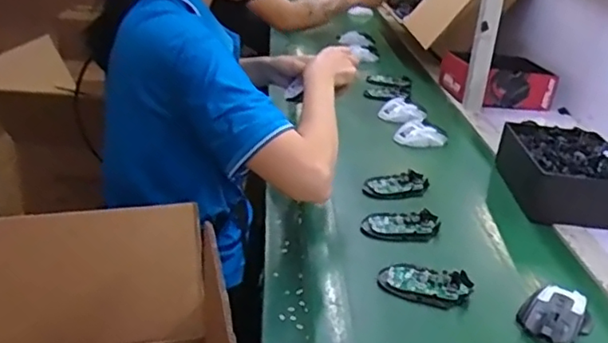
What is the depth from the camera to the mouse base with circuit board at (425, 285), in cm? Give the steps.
Opposite edges: (377, 280), (472, 291)
Actual size parallel to the image plane ≈ 12.2 cm
Apparent size = √((472 − 377)² + (291 − 280)²) = 96 px
Focal length ≈ 610 px
Distance = focal length × actual size ÷ apparent size = 610 × 12.2 ÷ 96 = 77.5 cm
